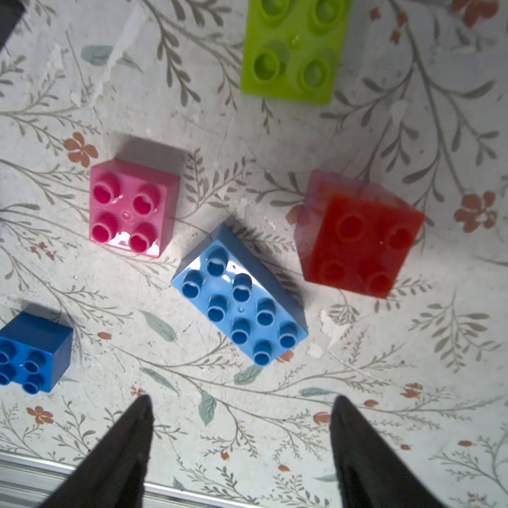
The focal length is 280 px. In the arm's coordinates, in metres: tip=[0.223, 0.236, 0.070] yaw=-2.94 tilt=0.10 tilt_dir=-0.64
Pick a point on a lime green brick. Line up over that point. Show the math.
Lime green brick: at (294, 48)
Spot straight below the gripper: (253, 325)
Gap right in the picture ≈ 0.011 m
Gap up in the picture ≈ 0.104 m
Picture right, in the arm's axes = (cos(yaw), sin(yaw)) = (cos(-2.94), sin(-2.94)) = (-0.980, -0.200)
Picture up, in the arm's axes = (-sin(yaw), cos(yaw)) = (0.200, -0.980)
Move = gap right * picture right + gap up * picture up = 0.011 * (-0.980, -0.200) + 0.104 * (0.200, -0.980) = (0.010, -0.104) m
Target = tip + move = (0.223, 0.236) + (0.010, -0.104) = (0.233, 0.132) m
Length of the move = sqrt(0.010^2 + (-0.104)^2) = 0.104 m
Lined up before moving (within 0.02 m)? 0.104 >= 0.02, so no
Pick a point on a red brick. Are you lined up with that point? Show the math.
Red brick: at (357, 243)
Spot straight below the gripper: (253, 325)
Gap right in the picture ≈ 0.035 m
Gap up in the picture ≈ 0.049 m
Picture right, in the arm's axes = (cos(yaw), sin(yaw)) = (cos(-2.94), sin(-2.94)) = (-0.980, -0.200)
Picture up, in the arm's axes = (-sin(yaw), cos(yaw)) = (0.200, -0.980)
Move = gap right * picture right + gap up * picture up = 0.035 * (-0.980, -0.200) + 0.049 * (0.200, -0.980) = (-0.025, -0.055) m
Target = tip + move = (0.223, 0.236) + (-0.025, -0.055) = (0.198, 0.181) m
Length of the move = sqrt((-0.025)^2 + (-0.055)^2) = 0.060 m
Lined up (within 0.02 m)? 0.060 >= 0.02, so no
